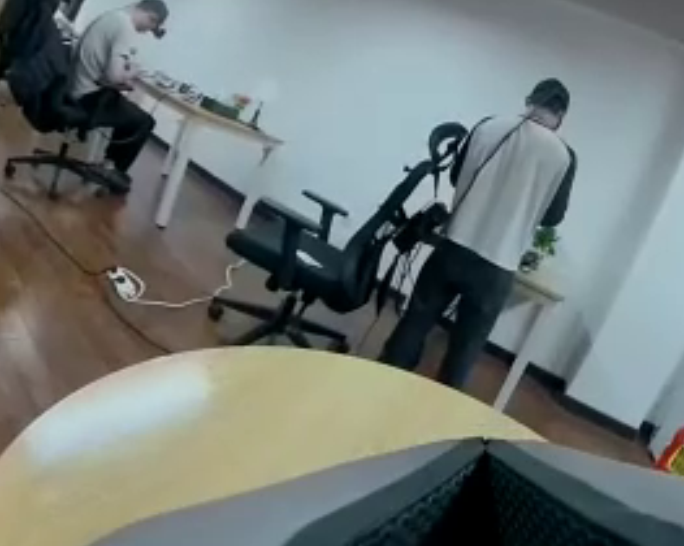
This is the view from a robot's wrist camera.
**Question:** Would you say the spot at pixel (591,349) or the spot at pixel (339,48) is farther from the camera?
**Answer:** the spot at pixel (339,48)

**Question:** Would you say the spot at pixel (599,144) or the spot at pixel (193,326) is farther from the camera?
**Answer:** the spot at pixel (599,144)

**Question:** Would you say the spot at pixel (651,451) or the spot at pixel (464,22) is farther from the camera?
**Answer:** the spot at pixel (464,22)

**Question:** How far does the spot at pixel (630,435) lie from the point of view of this shot?
**Answer:** 1.93 m

